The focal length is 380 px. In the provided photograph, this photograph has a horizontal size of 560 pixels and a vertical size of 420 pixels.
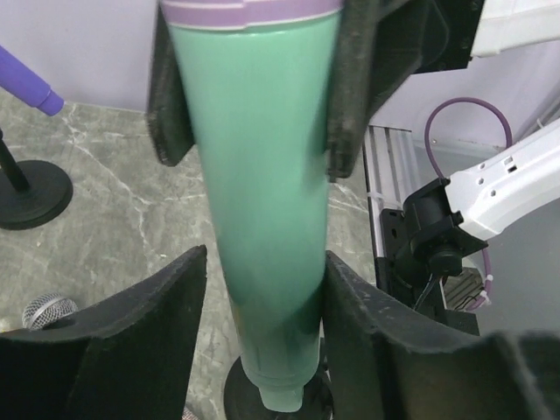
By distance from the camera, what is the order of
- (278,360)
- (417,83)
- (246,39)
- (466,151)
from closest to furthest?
(246,39) → (278,360) → (417,83) → (466,151)

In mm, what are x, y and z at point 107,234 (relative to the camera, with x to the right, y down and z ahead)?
(-223, 32, 485)

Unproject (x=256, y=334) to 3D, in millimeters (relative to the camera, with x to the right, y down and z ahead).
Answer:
(-8, 42, 127)

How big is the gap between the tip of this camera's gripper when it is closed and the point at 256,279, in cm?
4.0

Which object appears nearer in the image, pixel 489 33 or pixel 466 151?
pixel 489 33

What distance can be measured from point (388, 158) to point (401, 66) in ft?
1.801

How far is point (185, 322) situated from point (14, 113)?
639 mm

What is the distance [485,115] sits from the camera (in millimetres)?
656

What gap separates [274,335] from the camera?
12.5 centimetres

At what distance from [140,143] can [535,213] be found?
64.3cm

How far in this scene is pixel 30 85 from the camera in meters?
0.376

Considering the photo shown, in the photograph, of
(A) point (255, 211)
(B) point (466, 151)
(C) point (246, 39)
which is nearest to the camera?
(C) point (246, 39)

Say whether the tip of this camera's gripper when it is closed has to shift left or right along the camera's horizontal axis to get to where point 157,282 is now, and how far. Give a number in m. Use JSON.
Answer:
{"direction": "left", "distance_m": 0.027}

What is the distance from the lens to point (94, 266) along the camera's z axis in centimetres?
45.7

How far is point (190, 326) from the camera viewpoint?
119 millimetres

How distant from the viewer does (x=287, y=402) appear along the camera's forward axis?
157 mm

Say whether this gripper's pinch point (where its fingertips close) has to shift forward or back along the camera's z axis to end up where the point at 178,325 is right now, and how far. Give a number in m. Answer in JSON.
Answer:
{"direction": "back", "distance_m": 0.044}

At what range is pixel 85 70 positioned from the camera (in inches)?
24.13

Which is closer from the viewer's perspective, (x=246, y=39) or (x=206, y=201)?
(x=246, y=39)

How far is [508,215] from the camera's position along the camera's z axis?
35.7cm

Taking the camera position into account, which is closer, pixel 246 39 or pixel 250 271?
pixel 246 39

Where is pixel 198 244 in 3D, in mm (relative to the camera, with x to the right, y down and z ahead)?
(-107, 46, 496)

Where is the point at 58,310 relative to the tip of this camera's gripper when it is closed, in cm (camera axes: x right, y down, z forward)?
(-21.6, 8.3, 22.6)

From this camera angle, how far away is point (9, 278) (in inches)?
17.06

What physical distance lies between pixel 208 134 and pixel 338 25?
35mm

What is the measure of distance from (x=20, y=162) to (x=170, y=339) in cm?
53.8
